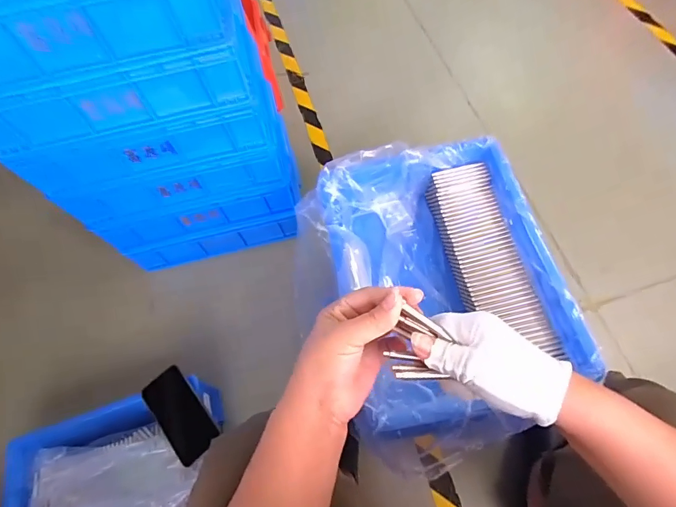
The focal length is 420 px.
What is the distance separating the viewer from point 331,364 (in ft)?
1.059

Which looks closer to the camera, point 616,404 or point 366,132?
point 616,404

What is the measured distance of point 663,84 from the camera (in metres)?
1.139

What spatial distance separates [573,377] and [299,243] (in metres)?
0.472

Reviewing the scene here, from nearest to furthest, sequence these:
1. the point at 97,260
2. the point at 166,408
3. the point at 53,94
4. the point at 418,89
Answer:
the point at 53,94
the point at 166,408
the point at 418,89
the point at 97,260

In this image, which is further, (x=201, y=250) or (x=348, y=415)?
(x=201, y=250)

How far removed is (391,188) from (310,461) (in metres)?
0.496

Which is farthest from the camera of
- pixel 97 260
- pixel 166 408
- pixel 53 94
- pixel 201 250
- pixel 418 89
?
pixel 97 260

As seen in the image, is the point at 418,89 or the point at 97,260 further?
the point at 97,260

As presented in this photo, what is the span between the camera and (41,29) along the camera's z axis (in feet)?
1.670

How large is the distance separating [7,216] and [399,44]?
1.339m

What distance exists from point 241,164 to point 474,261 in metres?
0.444

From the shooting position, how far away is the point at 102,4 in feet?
1.638

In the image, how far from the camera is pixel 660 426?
0.284 metres

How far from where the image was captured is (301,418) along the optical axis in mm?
320

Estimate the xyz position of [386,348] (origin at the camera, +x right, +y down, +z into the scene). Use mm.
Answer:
(48, 91, 399)

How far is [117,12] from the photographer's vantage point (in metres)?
0.511

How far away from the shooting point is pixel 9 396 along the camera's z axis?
1.151 m

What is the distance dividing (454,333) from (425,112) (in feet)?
2.946

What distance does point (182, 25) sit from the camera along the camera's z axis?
0.529 m

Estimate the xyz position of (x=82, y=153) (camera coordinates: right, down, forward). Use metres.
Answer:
(-0.401, -0.157, 0.675)

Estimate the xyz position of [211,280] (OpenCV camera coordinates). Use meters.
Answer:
(-0.283, 0.062, 0.953)

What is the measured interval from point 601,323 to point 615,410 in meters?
0.630
